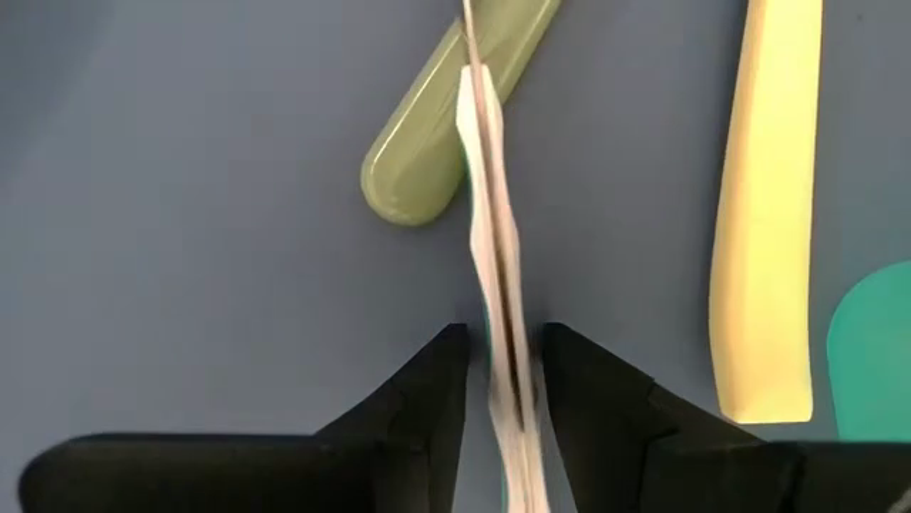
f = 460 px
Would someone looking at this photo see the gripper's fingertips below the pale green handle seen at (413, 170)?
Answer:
yes
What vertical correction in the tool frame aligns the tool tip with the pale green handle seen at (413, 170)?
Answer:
up 3.9 centimeters
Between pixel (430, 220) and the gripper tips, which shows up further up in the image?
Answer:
pixel (430, 220)
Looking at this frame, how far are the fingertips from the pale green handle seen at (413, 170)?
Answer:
4.5 centimeters
